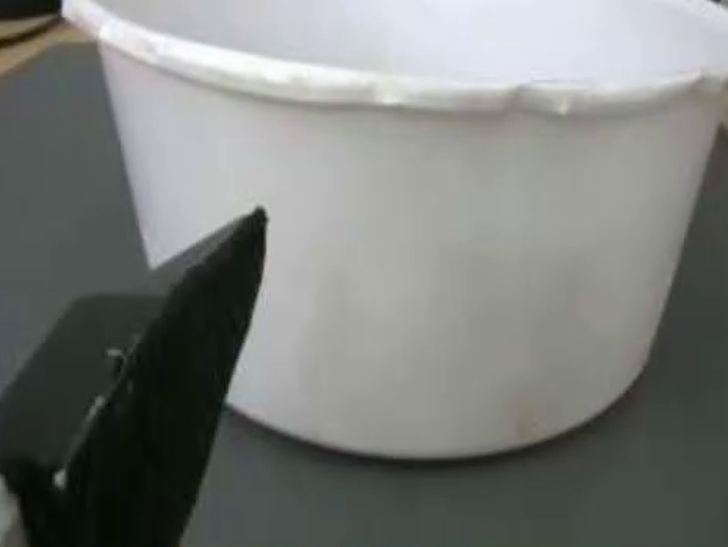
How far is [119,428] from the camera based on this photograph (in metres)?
0.092

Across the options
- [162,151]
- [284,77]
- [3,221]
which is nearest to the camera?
[284,77]

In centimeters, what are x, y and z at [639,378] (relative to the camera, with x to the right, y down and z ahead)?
(10.1, 2.9, 26.9)

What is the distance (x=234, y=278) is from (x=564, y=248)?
0.115m

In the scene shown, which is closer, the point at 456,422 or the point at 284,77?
the point at 284,77

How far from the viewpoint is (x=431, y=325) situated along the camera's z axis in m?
0.215

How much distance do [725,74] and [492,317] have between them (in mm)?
85

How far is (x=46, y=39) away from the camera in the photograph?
0.601 meters

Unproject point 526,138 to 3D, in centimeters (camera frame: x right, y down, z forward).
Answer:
(4.2, -2.6, 18.9)

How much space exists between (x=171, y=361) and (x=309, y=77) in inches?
3.63

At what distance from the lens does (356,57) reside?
1.240 ft

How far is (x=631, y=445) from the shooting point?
0.793 feet

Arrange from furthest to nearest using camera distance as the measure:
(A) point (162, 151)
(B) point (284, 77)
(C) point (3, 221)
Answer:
(C) point (3, 221) > (A) point (162, 151) > (B) point (284, 77)

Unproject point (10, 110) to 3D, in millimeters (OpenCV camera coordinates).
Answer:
(-197, -70, 469)

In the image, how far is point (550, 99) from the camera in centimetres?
17.9

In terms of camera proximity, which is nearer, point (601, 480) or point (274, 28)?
point (601, 480)

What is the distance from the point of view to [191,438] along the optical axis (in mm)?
109

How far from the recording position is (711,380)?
26.8 centimetres

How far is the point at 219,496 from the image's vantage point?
0.752 feet

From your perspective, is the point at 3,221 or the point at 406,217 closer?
the point at 406,217

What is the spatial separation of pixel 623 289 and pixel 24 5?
21.89 inches

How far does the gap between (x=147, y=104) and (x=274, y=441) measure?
8.5 centimetres

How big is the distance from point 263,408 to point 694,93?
0.146 metres
